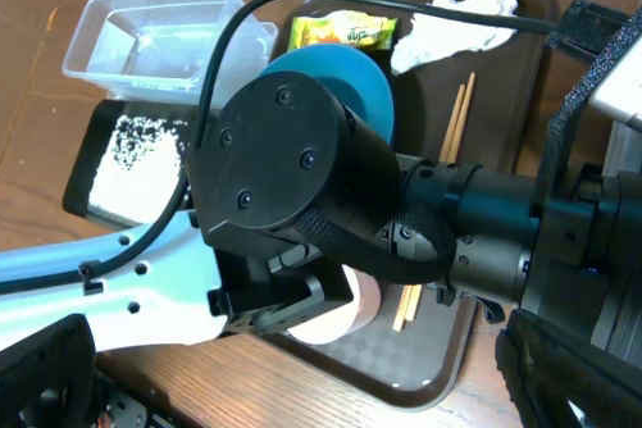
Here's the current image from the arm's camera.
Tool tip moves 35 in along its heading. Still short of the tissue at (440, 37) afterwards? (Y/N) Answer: N.
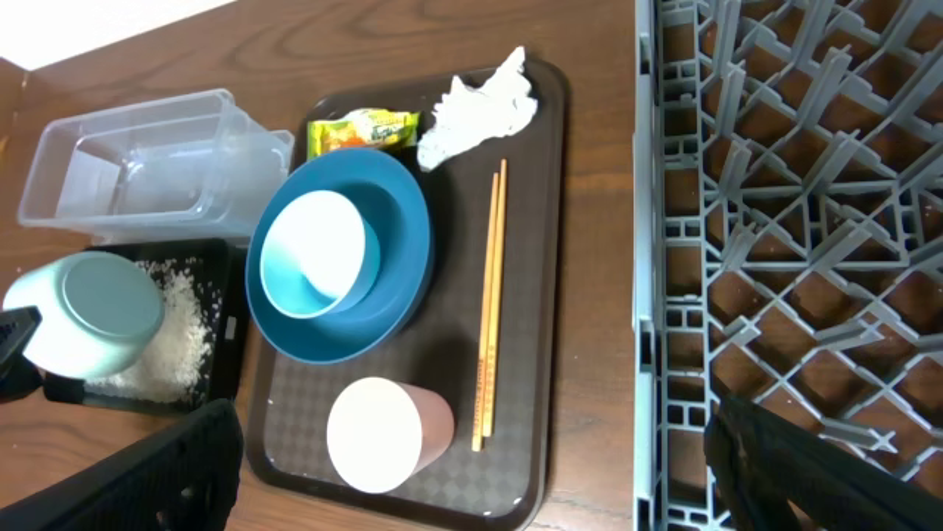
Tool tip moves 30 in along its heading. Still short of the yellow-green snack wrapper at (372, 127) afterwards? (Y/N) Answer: N.
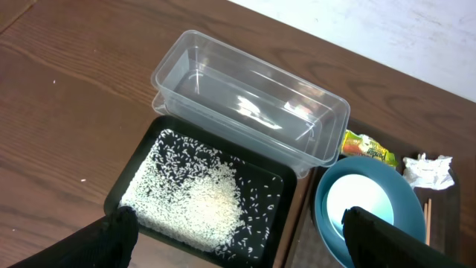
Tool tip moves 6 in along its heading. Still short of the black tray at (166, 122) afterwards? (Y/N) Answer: Y.
